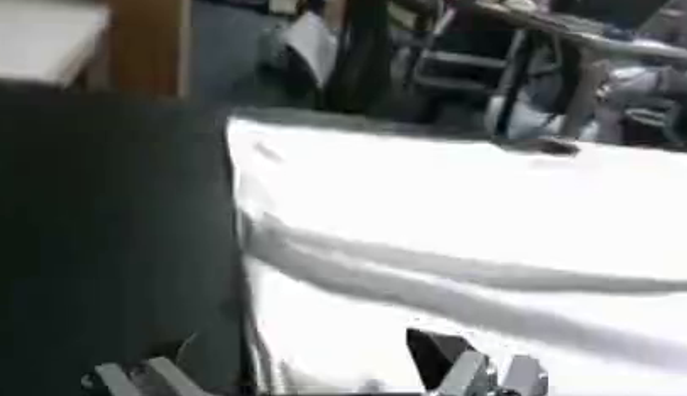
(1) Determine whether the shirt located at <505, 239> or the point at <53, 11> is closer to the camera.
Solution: The shirt located at <505, 239>.
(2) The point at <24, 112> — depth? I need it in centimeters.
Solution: 45.6 cm.
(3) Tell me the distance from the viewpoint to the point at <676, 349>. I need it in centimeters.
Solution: 31.7 cm.
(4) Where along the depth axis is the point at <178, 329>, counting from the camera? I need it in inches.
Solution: 10.3 in.
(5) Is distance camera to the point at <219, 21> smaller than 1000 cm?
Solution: Yep.
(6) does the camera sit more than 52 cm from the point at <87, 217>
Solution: Nope.
